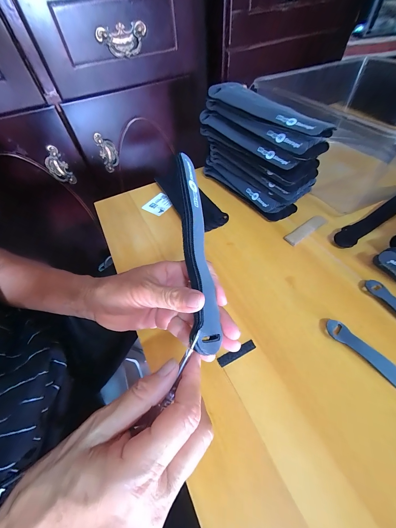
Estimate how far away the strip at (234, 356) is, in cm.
24.1
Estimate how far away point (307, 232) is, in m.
0.346
